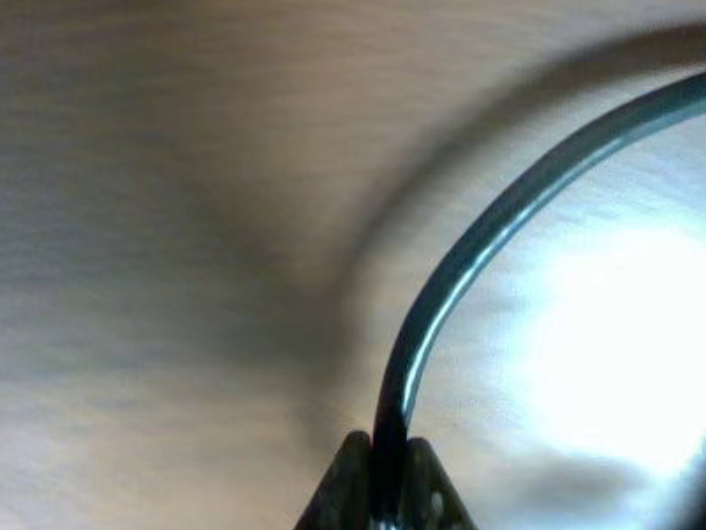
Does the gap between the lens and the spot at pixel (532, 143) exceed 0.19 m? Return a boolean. false
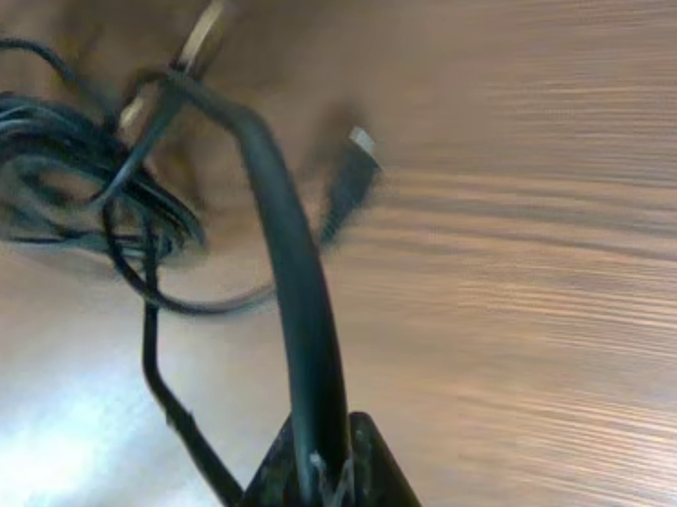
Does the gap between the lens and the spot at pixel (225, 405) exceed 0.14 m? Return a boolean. true
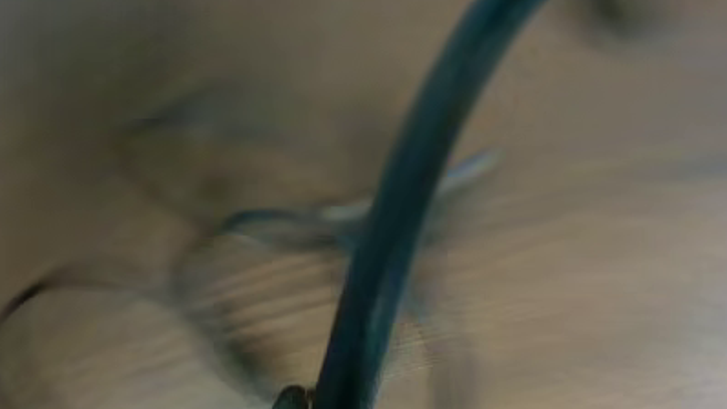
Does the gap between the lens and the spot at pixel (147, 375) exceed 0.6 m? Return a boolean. false
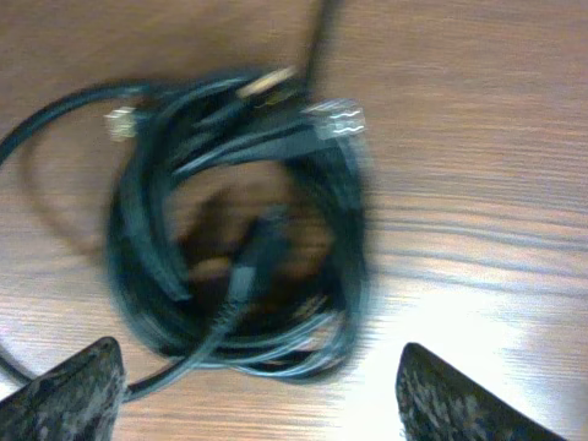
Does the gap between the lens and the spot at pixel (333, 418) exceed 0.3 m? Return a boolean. false
